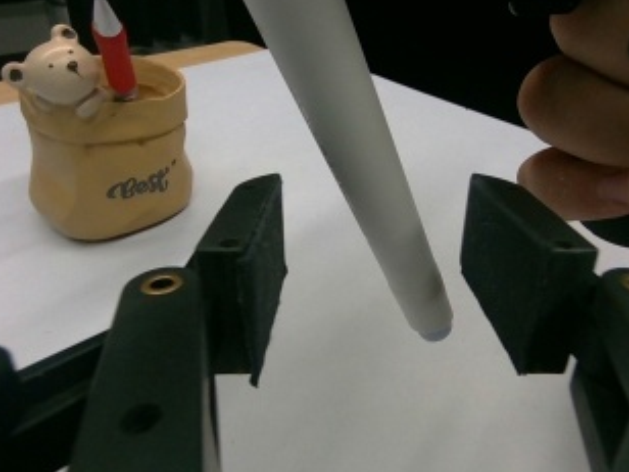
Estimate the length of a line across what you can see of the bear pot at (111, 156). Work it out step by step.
True size ≈ 9.4 cm
Edges: (87, 50), (129, 233)
Size in the image = √((129 - 87)² + (233 - 50)²) = 188 px
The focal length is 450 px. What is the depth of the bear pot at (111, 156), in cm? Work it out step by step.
Distance from the camera = focal length · true size / size in the image = 450 · 9.4 / 188 = 22.5 cm
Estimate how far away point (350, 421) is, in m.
0.179
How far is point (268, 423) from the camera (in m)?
0.174
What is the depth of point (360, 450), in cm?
17.0
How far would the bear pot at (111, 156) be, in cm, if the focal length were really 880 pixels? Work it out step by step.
Distance from the camera = focal length · true size / size in the image = 880 · 9.4 / 188 = 44.0 cm
